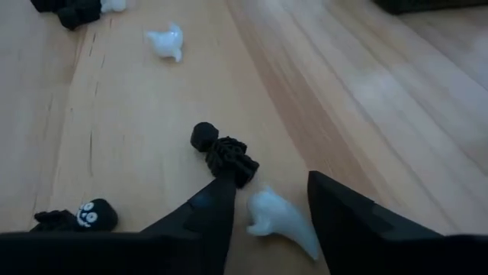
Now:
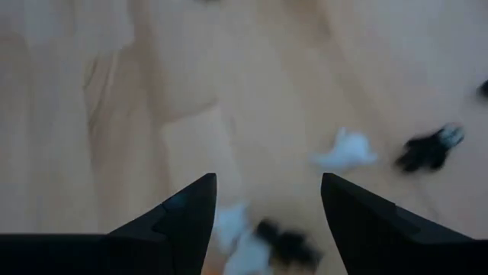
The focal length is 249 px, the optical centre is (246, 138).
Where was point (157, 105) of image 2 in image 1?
out of view
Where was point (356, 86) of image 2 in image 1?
[39, 140]
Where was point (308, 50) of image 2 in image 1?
[13, 90]
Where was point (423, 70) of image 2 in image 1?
[134, 131]
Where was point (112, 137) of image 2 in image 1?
out of view
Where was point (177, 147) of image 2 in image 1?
out of view
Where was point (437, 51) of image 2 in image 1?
[162, 112]
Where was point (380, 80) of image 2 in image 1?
[75, 136]
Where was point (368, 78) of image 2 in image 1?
[62, 131]
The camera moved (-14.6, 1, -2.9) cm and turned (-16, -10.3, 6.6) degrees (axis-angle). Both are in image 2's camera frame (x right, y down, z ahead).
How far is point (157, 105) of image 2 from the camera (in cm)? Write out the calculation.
Same point in image 1: out of view, so can't triangulate
Estimated depth ≈ 17.0 cm
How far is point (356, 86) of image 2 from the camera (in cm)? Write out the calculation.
Same point in image 1: (39, 140)
Lens distortion: small
Corrected for the turn = (39, 140) rotated by (16, 10.3, -6.6) degrees = (100, 92)
Parallax in x = 100 − 356 = -256 px
Pixels from centre = 100 − 246 = -146 px
Depth = (focal length × move right − pixels from centre × move ahead) / parallax = (249 × (-14.6) − (-146) × (-2.9)) / (-256) = (-3635.4 − 423.4) / (-256) = -4058.8 / (-256) = 15.9 cm
